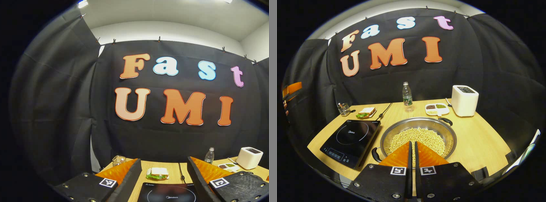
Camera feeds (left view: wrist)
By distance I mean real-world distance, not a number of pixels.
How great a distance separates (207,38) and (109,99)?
56.09 inches

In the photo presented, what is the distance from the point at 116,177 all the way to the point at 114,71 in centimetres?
104.4

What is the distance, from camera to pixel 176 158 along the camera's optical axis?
0.751 m

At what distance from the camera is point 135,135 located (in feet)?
2.862

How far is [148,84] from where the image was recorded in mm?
889

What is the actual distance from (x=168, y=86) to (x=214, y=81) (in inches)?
16.98

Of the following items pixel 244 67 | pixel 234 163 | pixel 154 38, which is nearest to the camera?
pixel 234 163

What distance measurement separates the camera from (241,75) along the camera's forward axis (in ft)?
1.942

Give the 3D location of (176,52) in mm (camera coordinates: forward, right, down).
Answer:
(872, 375, -556)

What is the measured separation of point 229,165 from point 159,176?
55.9cm

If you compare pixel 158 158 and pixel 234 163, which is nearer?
pixel 234 163

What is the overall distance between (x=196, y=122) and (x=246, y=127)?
57.1cm

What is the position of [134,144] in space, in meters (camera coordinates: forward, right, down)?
(0.872, -0.019, 0.433)

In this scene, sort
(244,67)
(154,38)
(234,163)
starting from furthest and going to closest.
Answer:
(154,38), (244,67), (234,163)

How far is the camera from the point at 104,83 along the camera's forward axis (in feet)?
3.358

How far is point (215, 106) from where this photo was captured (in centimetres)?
67.4

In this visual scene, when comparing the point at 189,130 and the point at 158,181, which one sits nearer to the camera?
the point at 158,181

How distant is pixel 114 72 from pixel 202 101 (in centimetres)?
88.1

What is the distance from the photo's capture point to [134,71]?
948mm

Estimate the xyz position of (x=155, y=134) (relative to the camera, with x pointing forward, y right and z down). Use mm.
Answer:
(817, 170, 321)

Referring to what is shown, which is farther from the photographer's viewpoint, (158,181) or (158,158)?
(158,158)

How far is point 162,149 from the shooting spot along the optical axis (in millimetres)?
794

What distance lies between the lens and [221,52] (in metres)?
0.700
